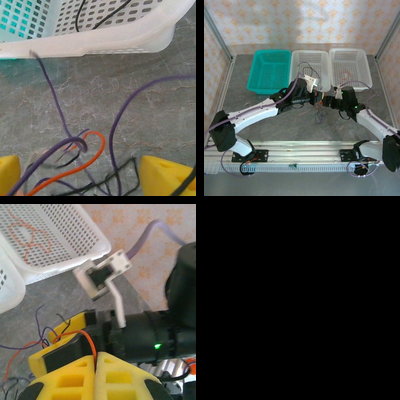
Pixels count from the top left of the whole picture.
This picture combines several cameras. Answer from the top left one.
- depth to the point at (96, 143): 21.8 cm
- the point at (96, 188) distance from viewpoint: 20.7 cm
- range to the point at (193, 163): 16.6 cm
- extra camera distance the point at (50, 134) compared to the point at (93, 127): 3.5 cm
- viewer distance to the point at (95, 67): 24.1 cm
